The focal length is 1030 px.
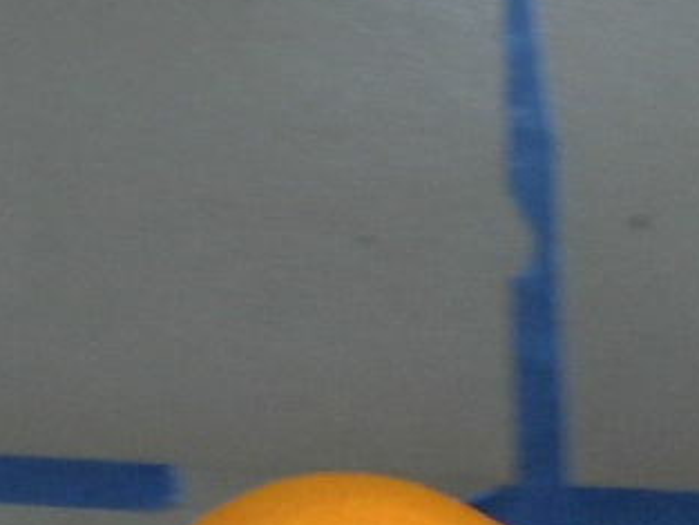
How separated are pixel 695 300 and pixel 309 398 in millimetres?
79

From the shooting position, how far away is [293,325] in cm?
21.3

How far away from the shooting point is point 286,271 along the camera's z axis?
0.214 meters

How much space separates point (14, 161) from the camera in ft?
0.716

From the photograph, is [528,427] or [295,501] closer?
[295,501]

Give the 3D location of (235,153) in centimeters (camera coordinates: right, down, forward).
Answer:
(-2.4, -2.3, 21.8)

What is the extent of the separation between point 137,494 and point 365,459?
1.84 inches

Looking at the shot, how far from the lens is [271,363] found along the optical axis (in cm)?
21.2

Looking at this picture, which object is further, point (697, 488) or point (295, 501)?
point (697, 488)

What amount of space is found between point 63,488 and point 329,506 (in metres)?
0.074

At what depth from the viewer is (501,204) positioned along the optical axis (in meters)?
0.215

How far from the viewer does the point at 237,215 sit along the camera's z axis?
216 mm

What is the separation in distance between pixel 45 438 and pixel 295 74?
93 mm

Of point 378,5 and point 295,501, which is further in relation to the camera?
point 378,5

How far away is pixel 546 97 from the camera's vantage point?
218 mm

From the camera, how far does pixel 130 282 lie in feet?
0.704

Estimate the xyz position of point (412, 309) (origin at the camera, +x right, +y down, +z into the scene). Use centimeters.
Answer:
(1.3, 0.9, 21.3)

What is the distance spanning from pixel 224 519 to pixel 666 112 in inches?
4.82

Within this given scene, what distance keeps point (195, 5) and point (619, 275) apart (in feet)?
0.346

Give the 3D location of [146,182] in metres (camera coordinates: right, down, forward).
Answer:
(-0.043, -0.017, 0.217)

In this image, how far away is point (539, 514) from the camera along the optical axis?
0.680ft
